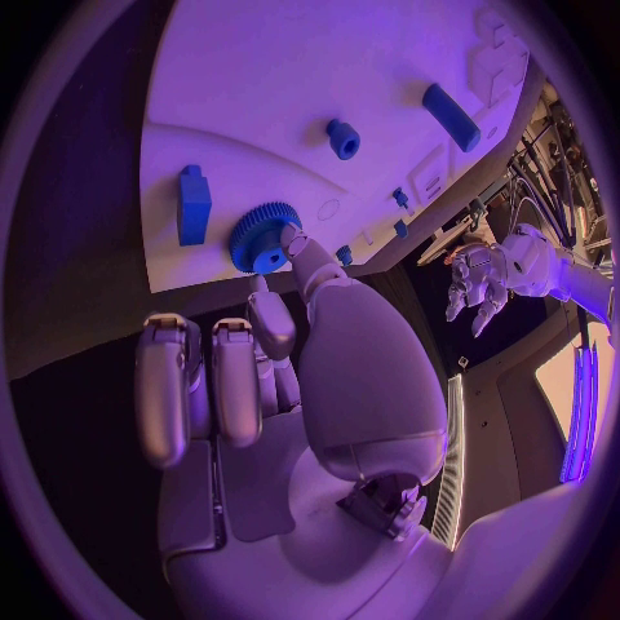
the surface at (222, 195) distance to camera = 8.6 cm.
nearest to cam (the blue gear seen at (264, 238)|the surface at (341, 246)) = The blue gear seen at (264, 238).
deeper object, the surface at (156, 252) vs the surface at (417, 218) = The surface at (417, 218).
